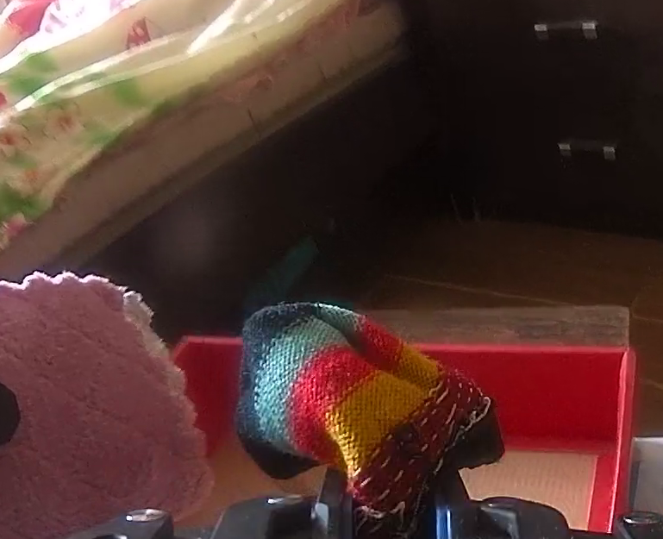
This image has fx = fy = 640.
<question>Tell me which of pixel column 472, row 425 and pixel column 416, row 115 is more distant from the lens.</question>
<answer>pixel column 416, row 115</answer>
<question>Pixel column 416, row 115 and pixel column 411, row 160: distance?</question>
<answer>7 cm</answer>
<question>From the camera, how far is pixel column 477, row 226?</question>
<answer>110 cm</answer>
